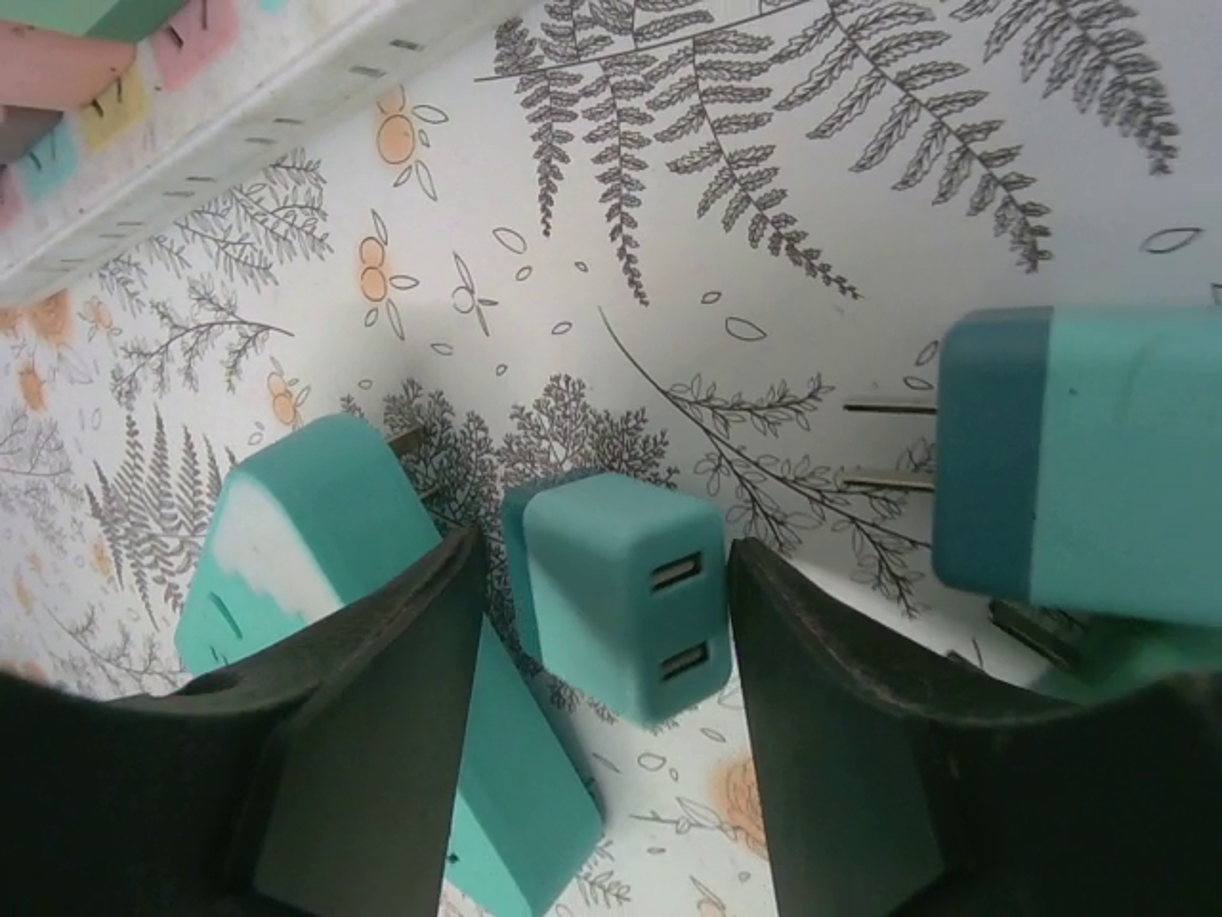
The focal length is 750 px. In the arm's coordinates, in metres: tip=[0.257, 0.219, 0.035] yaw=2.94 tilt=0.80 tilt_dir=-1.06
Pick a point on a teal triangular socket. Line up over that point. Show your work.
Teal triangular socket: pixel (316, 545)
Going straight down, the gripper lands at: (606, 552)
Gap right in the picture: about -0.058 m
Gap up in the picture: about -0.004 m
Picture right, in the arm's axes = (cos(yaw), sin(yaw)) = (cos(2.94), sin(2.94)) = (-0.980, 0.200)
Picture up, in the arm's axes = (-sin(yaw), cos(yaw)) = (-0.200, -0.980)
Move = gap right * picture right + gap up * picture up = -0.058 * (-0.980, 0.200) + (-0.004) * (-0.200, -0.980) = (0.058, -0.008) m
Target = tip + move = (0.257, 0.219) + (0.058, -0.008) = (0.315, 0.211) m
Length of the move = sqrt(0.058^2 + (-0.008)^2) = 0.059 m
Lined up before moving (within 0.02 m)? 0.059 >= 0.02, so no
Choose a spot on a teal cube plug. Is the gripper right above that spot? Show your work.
Teal cube plug: pixel (615, 598)
Going straight down, the gripper lands at: (606, 552)
Gap right in the picture: about 0.012 m
Gap up in the picture: about -0.001 m
Picture right, in the arm's axes = (cos(yaw), sin(yaw)) = (cos(2.94), sin(2.94)) = (-0.980, 0.200)
Picture up, in the arm's axes = (-sin(yaw), cos(yaw)) = (-0.200, -0.980)
Move = gap right * picture right + gap up * picture up = 0.012 * (-0.980, 0.200) + (-0.001) * (-0.200, -0.980) = (-0.012, 0.003) m
Target = tip + move = (0.257, 0.219) + (-0.012, 0.003) = (0.245, 0.222) m
Length of the move = sqrt((-0.012)^2 + 0.003^2) = 0.012 m
Lined up (within 0.02 m)? 0.012 < 0.02, so yes
